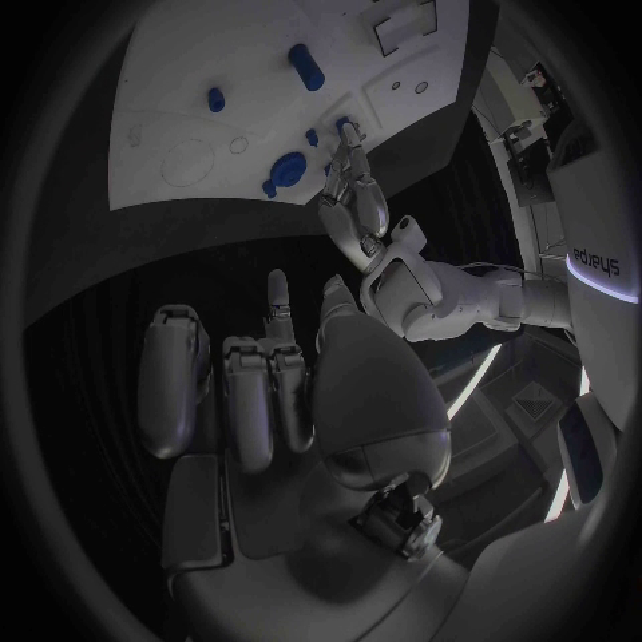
What is the distance between the camera and the surface at (x=401, y=182) (centimeters)?
56

In this photo, does the surface at (x=238, y=159) lie less than 40 cm from the point the shot was taken from?
yes

Please report the distance between the lens and the surface at (x=183, y=162). Give it in centimeters.
14

